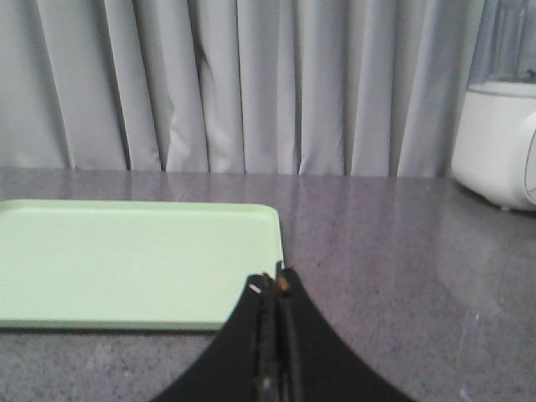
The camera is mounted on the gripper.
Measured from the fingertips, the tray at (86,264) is 13.9 in away.
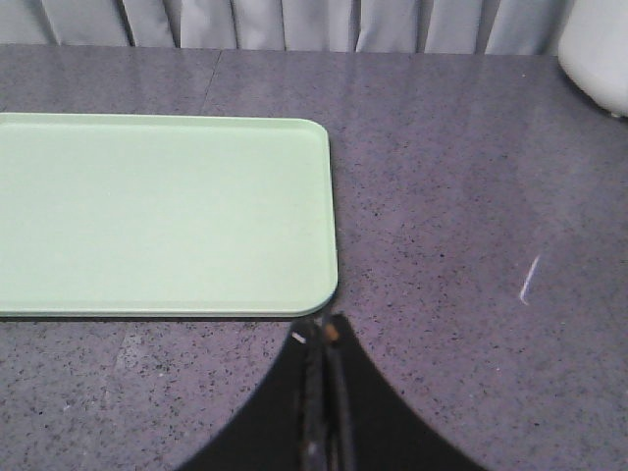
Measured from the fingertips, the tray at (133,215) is 13.3 in away.
